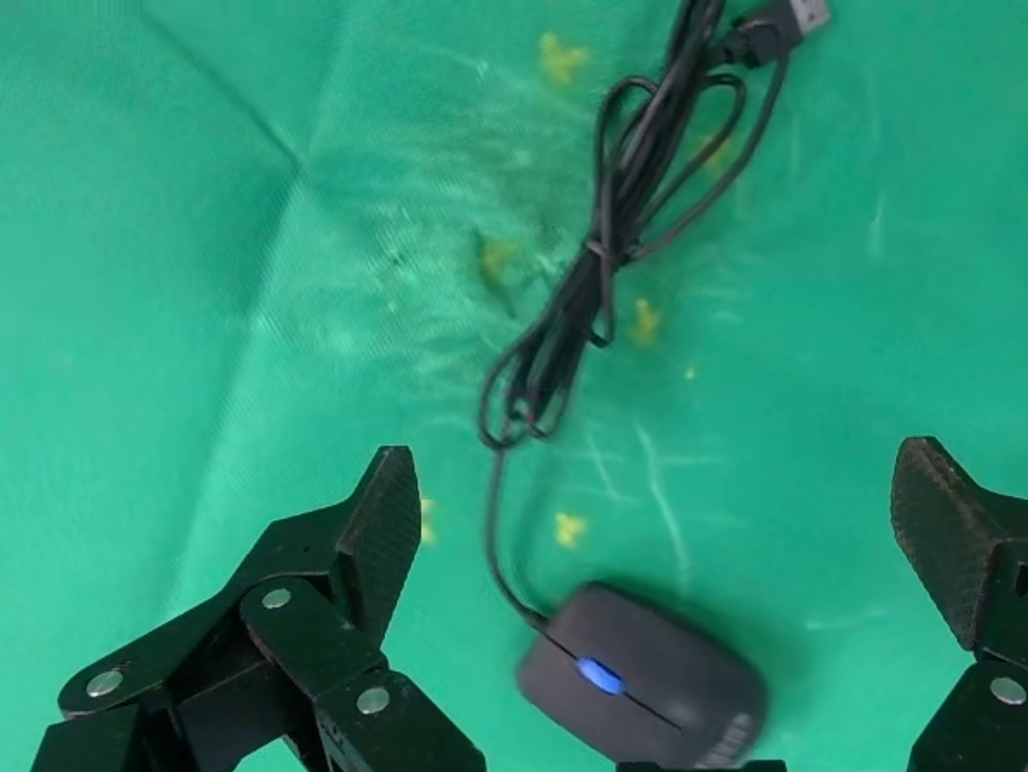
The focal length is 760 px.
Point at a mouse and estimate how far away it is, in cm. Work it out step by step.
Location: (644, 672)
Endpoints: (605, 754), (678, 618)
Span in pixels = √((678 - 605)² + (754 - 618)²) = 154 px
Physical span ≈ 6.4 cm
Distance = focal length · physical span / span in pixels = 760 · 6.4 / 154 = 31.6 cm
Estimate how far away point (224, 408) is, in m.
0.224
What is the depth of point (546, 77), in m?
0.220
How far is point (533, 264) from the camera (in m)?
0.236
